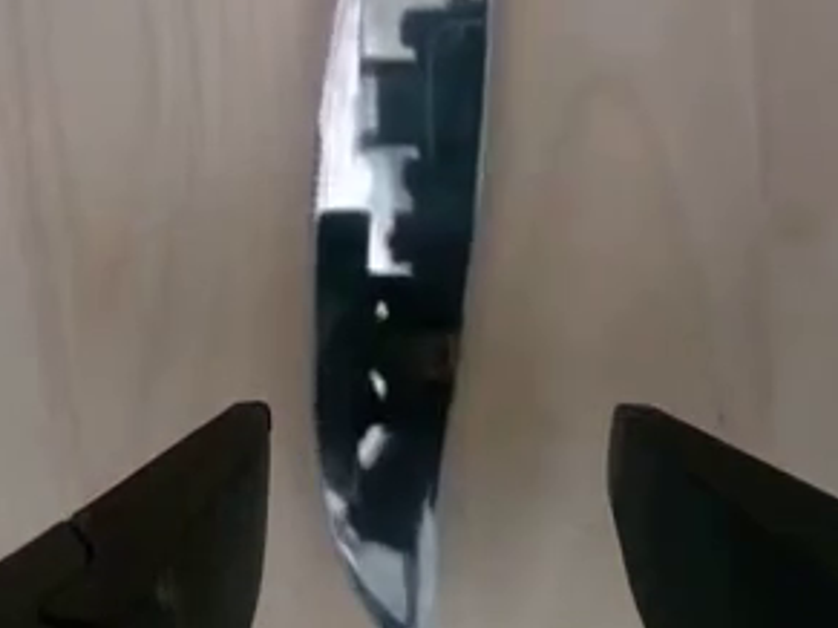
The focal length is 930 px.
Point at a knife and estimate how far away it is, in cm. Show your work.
Location: (398, 191)
Edges: (317, 190), (480, 202)
Size in pixels = √((480 − 317)² + (202 − 190)²) = 163 px
True size ≈ 2.0 cm
Distance = focal length × true size / size in pixels = 930 × 2.0 / 163 = 11.4 cm
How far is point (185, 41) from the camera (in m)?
0.117
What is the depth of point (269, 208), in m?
0.119
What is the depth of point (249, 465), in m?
0.091
